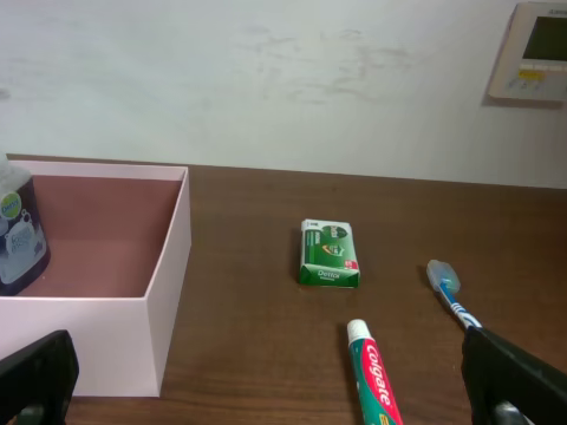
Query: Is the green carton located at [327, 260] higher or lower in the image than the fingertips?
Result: higher
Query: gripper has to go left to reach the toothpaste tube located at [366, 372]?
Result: no
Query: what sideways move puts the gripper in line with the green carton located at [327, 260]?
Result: 6.4 cm to the right
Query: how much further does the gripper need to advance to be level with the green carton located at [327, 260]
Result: 24.9 cm
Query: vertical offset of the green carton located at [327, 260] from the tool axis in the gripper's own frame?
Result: 12.8 cm down
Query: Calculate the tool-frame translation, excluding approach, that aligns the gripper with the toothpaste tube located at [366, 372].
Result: 7.5 cm to the right, 14.5 cm down
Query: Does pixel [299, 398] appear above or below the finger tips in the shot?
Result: below
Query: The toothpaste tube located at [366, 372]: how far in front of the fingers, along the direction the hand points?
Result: 12.7 cm
